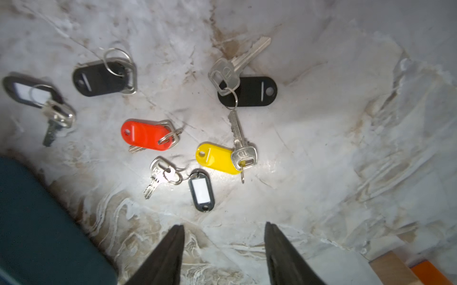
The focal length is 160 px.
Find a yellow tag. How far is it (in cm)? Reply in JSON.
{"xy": [211, 155], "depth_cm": 15.3}
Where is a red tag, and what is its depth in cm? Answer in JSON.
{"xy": [141, 135], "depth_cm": 14.8}
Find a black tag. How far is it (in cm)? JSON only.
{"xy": [94, 81], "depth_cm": 13.4}
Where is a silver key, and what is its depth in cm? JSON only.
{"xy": [226, 69], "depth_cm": 12.8}
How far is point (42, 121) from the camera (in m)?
0.15
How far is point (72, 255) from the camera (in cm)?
17.1
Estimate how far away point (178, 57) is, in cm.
12.8
